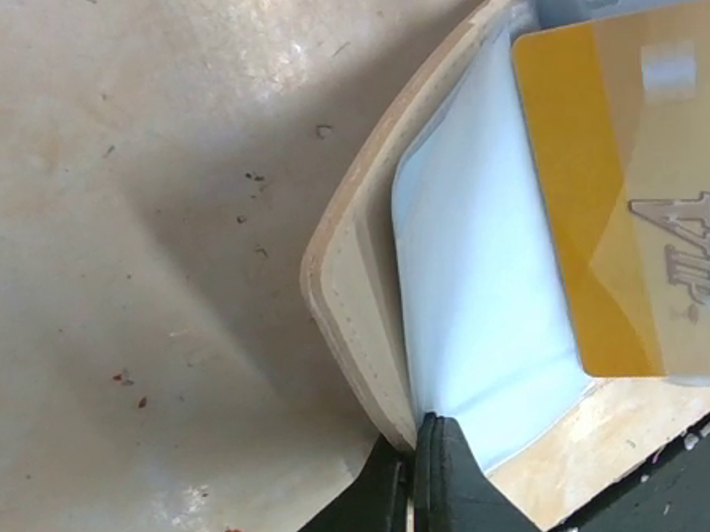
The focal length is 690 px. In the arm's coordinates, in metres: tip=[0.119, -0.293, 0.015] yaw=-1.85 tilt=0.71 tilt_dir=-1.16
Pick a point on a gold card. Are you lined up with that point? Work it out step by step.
Gold card: pixel (686, 97)
Spot straight below the gripper: (412, 425)
Gap right in the image ≈ 0.036 m
Gap up in the image ≈ 0.070 m
Image right, in the arm's axes = (cos(yaw), sin(yaw)) = (cos(-1.85), sin(-1.85)) = (-0.276, -0.961)
Image up, in the arm's axes = (-sin(yaw), cos(yaw)) = (0.961, -0.276)
Move = gap right * image right + gap up * image up = 0.036 * (-0.276, -0.961) + 0.070 * (0.961, -0.276) = (0.057, -0.054) m
Target = tip + move = (0.119, -0.293) + (0.057, -0.054) = (0.176, -0.347) m
Length of the move = sqrt(0.057^2 + (-0.054)^2) = 0.079 m
Lined up (within 0.02 m)? 0.079 >= 0.02, so no
